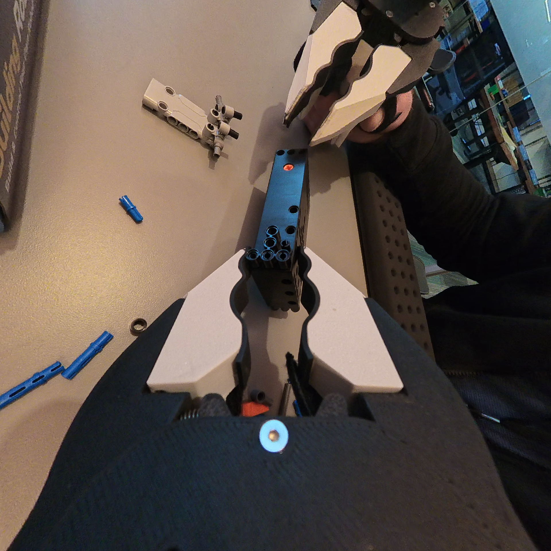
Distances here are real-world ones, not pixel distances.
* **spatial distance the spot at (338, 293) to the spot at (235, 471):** 69 mm
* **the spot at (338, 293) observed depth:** 97 mm
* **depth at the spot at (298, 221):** 141 mm
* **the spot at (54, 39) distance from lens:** 138 mm
